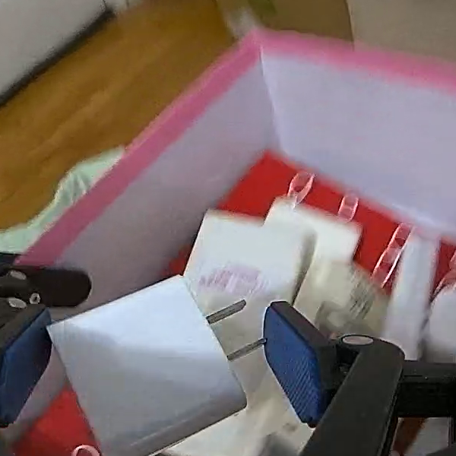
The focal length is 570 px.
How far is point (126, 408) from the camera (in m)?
0.127
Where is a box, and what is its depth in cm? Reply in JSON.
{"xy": [298, 0], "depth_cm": 84.7}
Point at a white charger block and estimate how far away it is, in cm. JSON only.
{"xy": [150, 374], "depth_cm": 13.0}
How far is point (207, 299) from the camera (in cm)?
26.7
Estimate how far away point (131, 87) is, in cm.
122.2
